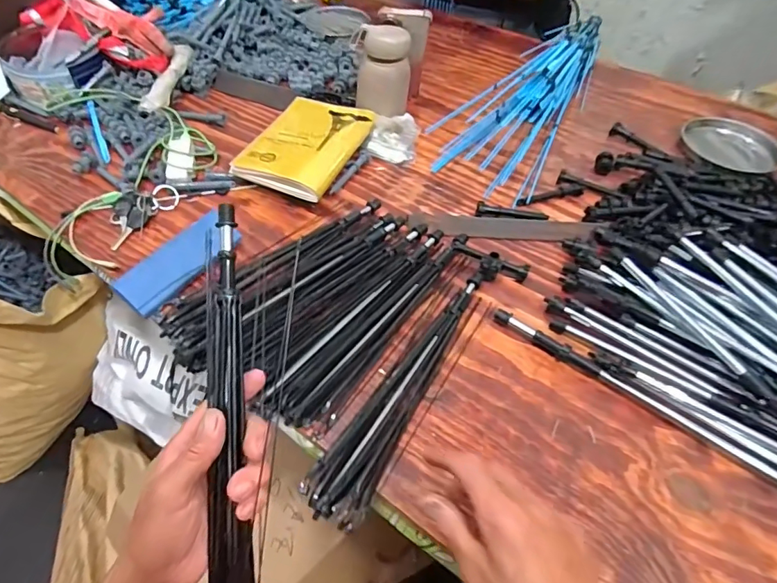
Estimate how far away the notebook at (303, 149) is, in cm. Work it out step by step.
Endpoints: (230, 172), (375, 114)
True size: about 23.0 cm
Apparent size = sqrt((375 - 230)^2 + (172 - 114)^2) = 156 px
Focal length: about 480 px
Distance from the camera = focal length * true size / apparent size = 480 * 23.0 / 156 = 70.8 cm
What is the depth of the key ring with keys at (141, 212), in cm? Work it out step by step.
Endpoints: (111, 247), (181, 196)
True size: about 12.0 cm
Apparent size = sqrt((181 - 111)^2 + (247 - 196)^2) = 87 px
Distance from the camera = focal length * true size / apparent size = 480 * 12.0 / 87 = 66.2 cm
